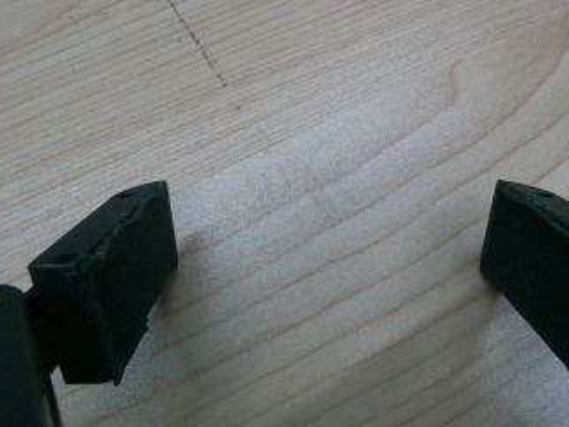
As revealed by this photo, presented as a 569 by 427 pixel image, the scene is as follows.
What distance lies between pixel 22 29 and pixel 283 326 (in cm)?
13.9

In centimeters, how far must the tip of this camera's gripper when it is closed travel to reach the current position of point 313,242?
1.2

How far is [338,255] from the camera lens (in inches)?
4.02

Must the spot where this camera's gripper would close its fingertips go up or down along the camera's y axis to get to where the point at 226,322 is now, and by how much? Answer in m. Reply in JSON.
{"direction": "down", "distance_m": 0.025}

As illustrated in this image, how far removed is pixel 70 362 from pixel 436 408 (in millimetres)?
76

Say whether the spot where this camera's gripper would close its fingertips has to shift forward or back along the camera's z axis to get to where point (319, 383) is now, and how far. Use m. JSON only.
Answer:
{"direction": "back", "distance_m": 0.022}

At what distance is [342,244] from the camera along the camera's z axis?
103 millimetres

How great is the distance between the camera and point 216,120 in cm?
12.2

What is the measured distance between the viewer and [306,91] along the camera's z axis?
0.13m

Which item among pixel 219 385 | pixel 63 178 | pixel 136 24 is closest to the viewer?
pixel 219 385

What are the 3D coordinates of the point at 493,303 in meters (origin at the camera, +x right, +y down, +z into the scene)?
(0.053, 0.023, 0.095)

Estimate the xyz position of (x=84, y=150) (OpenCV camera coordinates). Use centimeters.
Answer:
(-6.0, -1.9, 11.9)

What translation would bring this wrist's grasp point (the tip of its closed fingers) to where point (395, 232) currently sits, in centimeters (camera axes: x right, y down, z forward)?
(1.5, 0.3, -0.7)

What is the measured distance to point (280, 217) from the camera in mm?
107

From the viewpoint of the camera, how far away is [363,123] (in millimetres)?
120

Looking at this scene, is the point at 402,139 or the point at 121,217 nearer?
the point at 121,217

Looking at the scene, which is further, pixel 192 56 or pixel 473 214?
pixel 192 56

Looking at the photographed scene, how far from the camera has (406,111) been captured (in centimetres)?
12.1

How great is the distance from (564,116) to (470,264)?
63 millimetres

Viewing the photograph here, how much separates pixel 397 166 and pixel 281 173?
0.03 metres

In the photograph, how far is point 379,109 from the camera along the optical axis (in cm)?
12.2

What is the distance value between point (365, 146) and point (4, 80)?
0.12 meters

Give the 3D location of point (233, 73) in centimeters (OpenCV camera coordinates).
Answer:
(-1.7, -4.7, 13.0)

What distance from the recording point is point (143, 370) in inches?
3.62

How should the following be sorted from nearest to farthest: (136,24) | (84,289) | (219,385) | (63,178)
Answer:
(84,289) → (219,385) → (63,178) → (136,24)

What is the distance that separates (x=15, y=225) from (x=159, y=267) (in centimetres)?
5.3

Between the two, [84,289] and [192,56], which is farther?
[192,56]
